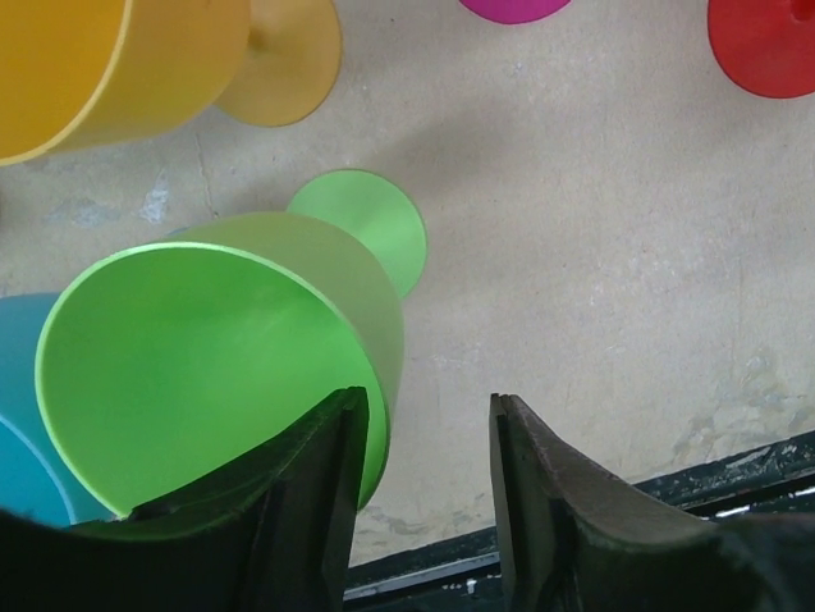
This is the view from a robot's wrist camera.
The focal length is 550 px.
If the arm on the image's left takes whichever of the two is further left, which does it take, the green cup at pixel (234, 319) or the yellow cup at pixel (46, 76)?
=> the yellow cup
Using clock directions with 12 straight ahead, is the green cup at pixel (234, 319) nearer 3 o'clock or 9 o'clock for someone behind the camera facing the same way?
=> 9 o'clock
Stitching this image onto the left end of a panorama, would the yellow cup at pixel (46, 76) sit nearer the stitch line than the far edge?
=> no
